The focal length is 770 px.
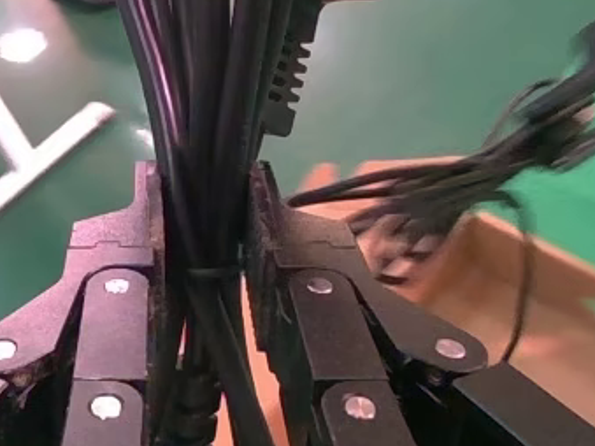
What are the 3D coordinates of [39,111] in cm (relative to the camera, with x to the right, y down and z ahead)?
(-69.3, -29.9, 196.2)

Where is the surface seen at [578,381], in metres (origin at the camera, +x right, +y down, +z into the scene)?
(0.159, 0.092, 0.484)

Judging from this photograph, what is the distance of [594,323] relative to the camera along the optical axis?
1.626 ft

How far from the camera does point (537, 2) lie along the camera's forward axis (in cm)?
172.8

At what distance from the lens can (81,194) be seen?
1.755 m

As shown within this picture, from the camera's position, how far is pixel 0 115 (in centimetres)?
167.4

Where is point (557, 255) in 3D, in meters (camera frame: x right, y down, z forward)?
(0.154, 0.019, 0.500)

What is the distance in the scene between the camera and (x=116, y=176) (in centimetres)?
176.7

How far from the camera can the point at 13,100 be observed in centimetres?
201.2

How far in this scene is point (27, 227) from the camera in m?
1.733

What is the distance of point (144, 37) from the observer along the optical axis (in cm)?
13.9

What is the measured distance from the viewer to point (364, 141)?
1.589 m

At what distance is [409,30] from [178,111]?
1.700 m

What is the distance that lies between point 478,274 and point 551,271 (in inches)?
1.83
